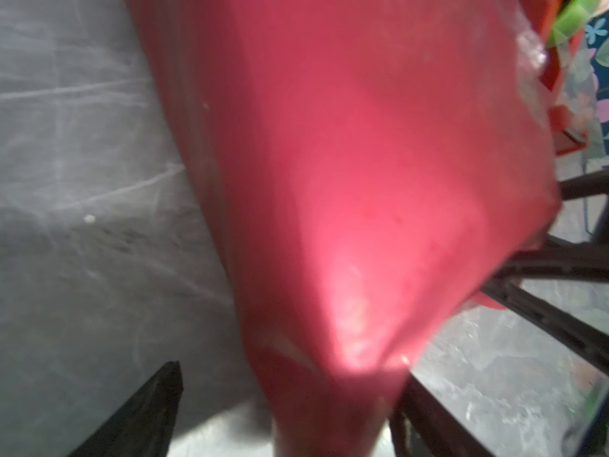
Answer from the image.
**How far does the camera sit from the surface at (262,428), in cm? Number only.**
11.8

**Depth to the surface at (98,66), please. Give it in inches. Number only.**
3.7

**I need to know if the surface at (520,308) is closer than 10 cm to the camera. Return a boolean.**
False

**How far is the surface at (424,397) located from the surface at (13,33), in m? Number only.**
0.176

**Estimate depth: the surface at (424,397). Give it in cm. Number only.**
7.7

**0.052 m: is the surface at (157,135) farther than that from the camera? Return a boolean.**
True

